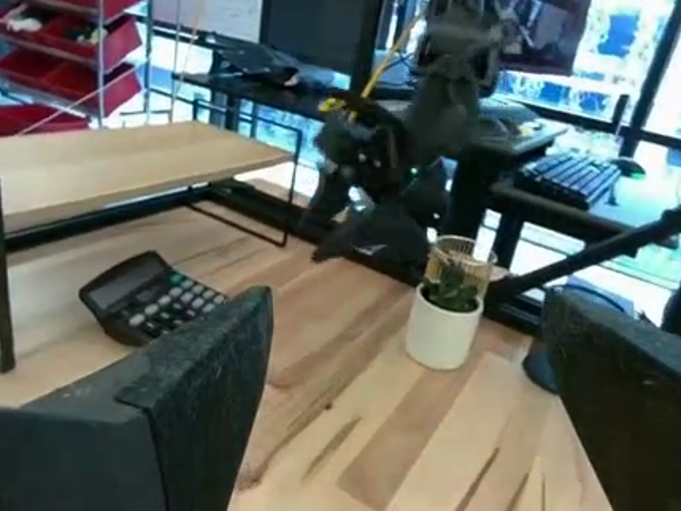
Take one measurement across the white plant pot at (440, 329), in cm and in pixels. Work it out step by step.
True span ≈ 7.5 cm
Edges: (408, 322), (474, 338)
Span in pixels = √((474 − 408)² + (338 − 322)²) = 68 px
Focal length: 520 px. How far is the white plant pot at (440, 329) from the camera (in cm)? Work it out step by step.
Depth = focal length × true span / span in pixels = 520 × 7.5 / 68 = 57.4 cm
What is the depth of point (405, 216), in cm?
46.3
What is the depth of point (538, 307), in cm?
67.6
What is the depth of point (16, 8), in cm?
361.3
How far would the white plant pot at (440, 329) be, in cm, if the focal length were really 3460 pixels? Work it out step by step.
Depth = focal length × true span / span in pixels = 3460 × 7.5 / 68 = 381.6 cm
